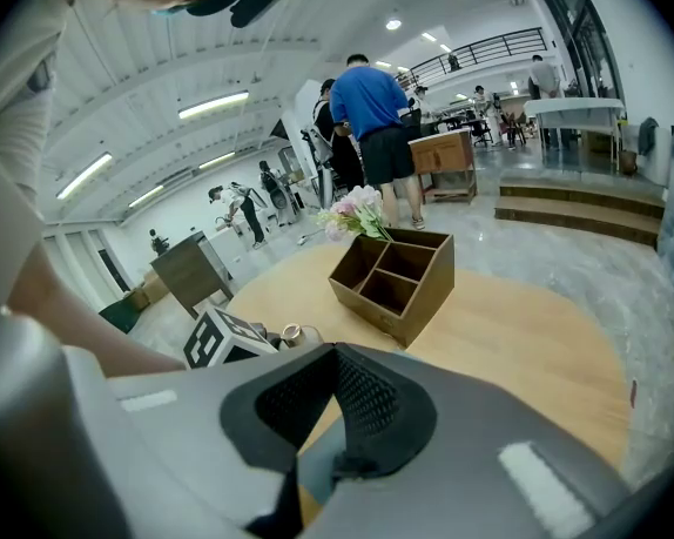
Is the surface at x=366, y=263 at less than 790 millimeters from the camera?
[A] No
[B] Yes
[B]

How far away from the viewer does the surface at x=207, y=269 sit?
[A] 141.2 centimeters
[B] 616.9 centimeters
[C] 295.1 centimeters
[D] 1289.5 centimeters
[A]

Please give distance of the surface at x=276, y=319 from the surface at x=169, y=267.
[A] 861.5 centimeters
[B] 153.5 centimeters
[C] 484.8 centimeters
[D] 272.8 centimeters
[B]

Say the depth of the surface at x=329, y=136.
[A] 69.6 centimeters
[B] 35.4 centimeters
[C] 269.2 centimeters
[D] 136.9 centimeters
[D]

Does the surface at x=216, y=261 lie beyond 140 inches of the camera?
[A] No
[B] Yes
[A]

